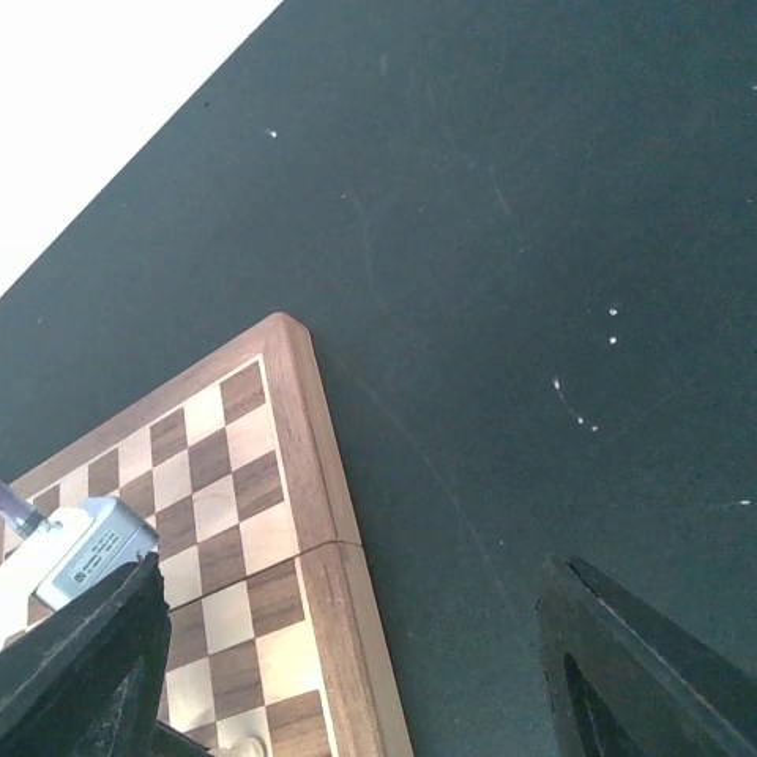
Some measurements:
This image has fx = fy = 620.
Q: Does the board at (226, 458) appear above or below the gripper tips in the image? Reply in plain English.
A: The board at (226, 458) appears above the gripper tips in the image.
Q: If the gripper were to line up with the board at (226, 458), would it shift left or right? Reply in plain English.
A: The board lies to the gripper's left.
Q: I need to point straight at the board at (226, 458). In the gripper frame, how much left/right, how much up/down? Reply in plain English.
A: Aligning the claw with the board at (226, 458) in the gripper frame takes 6.7 cm left and 11.8 cm down.
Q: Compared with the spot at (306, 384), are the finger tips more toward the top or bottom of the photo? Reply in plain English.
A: The finger tips are nearer the bottom of the photo than the spot at (306, 384).
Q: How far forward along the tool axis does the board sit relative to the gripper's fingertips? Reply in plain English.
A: The along-axis distance from the fingertips to the board works out to 21.8 cm.
